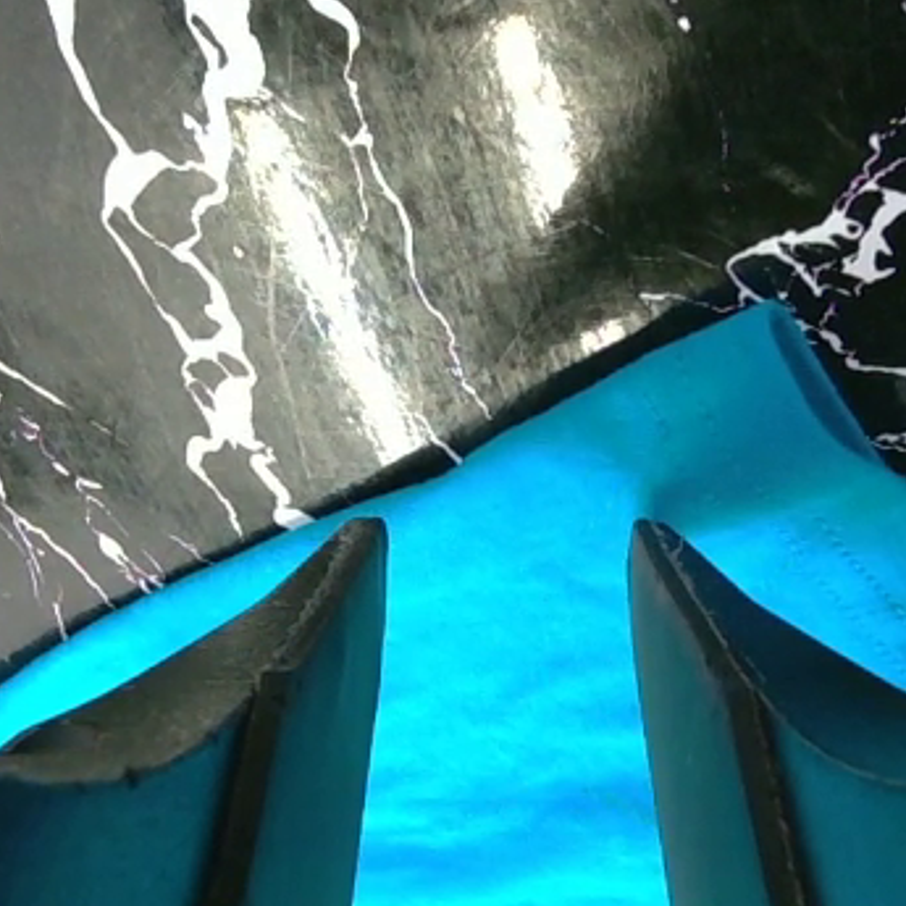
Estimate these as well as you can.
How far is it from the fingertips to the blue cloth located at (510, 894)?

0.14 m

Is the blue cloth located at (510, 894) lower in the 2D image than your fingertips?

yes

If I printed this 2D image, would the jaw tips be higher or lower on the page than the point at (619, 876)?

higher

